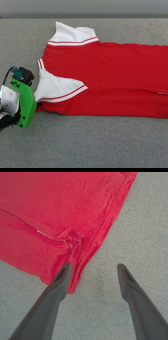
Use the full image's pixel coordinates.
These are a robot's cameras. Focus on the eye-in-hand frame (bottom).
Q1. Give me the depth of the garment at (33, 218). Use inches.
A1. 7 in

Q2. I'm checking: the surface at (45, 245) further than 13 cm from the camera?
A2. yep

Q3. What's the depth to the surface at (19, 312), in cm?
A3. 18 cm

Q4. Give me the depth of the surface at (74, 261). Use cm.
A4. 18 cm

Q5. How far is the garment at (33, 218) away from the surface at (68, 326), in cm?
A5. 18 cm

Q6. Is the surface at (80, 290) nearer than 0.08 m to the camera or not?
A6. nope

